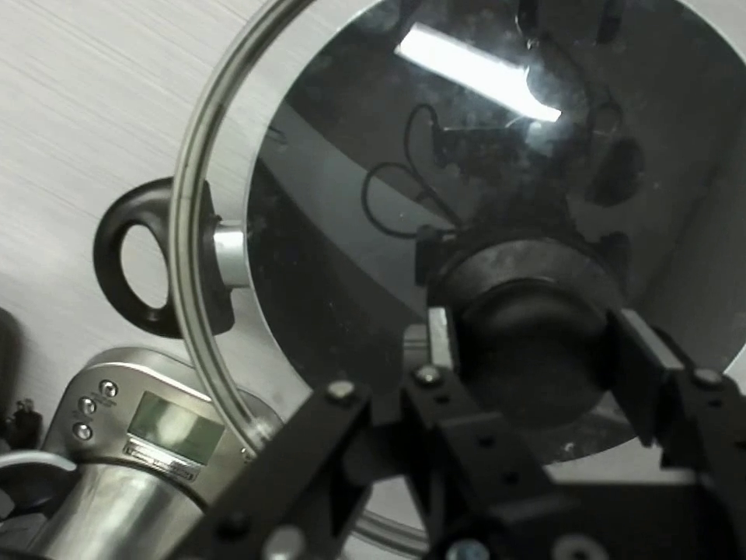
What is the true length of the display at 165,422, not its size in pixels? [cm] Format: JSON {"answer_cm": 6.1}
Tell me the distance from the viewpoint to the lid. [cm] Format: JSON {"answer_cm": 18.4}
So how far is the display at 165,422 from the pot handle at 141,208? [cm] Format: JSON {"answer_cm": 20.8}
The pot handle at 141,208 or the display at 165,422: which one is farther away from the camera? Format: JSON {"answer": "display"}
